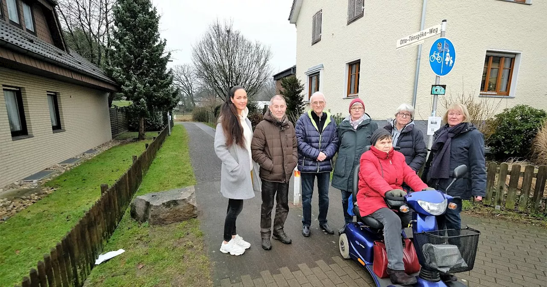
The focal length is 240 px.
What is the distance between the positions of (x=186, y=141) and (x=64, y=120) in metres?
5.69

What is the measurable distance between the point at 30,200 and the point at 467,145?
7.95 metres

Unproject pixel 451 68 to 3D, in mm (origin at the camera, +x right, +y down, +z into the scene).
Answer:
(3207, -1362, 4410)

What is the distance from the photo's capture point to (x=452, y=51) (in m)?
4.34

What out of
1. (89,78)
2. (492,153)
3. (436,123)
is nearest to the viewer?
(436,123)

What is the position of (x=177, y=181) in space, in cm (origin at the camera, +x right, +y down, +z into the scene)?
(-253, 99, 640)

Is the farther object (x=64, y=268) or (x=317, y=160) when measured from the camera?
(x=317, y=160)

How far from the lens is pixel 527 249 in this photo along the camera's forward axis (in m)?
3.29

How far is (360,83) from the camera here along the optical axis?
9898mm

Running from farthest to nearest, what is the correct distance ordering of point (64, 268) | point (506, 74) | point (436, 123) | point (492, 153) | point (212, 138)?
point (212, 138) → point (506, 74) → point (492, 153) → point (436, 123) → point (64, 268)

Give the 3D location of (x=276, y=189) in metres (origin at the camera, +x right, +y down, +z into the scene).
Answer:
(0.04, 0.61, 3.27)

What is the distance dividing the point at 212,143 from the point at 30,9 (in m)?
8.78

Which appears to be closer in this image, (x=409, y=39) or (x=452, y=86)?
(x=409, y=39)

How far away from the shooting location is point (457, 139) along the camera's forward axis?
296 centimetres

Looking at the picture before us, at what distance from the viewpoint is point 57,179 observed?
22.0 ft

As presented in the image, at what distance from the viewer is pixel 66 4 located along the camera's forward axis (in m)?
16.7

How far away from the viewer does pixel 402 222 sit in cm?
248

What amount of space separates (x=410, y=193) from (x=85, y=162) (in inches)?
412

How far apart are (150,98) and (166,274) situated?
12954 millimetres

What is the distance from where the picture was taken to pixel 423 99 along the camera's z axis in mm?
7605

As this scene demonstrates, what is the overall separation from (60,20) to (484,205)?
24682 millimetres

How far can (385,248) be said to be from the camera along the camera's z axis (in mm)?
2414

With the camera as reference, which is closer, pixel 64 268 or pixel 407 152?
pixel 64 268
